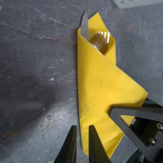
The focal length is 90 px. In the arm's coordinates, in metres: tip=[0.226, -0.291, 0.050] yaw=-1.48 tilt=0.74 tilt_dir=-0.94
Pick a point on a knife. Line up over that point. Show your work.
Knife: at (84, 23)
Going straight down, the gripper lands at: (62, 115)
Gap right in the image ≈ 0.036 m
Gap up in the image ≈ 0.120 m
Image right, in the arm's axes = (cos(yaw), sin(yaw)) = (cos(-1.48), sin(-1.48)) = (0.091, -0.996)
Image up, in the arm's axes = (-sin(yaw), cos(yaw)) = (0.996, 0.091)
Move = gap right × image right + gap up × image up = 0.036 × (0.091, -0.996) + 0.120 × (0.996, 0.091) = (0.123, -0.025) m
New position = tip + move = (0.226, -0.291) + (0.123, -0.025) = (0.349, -0.316) m
Distance to move = √(0.123² + (-0.025)²) = 0.126 m
Already lined up (within 0.02 m)? 0.126 ≥ 0.02, so no
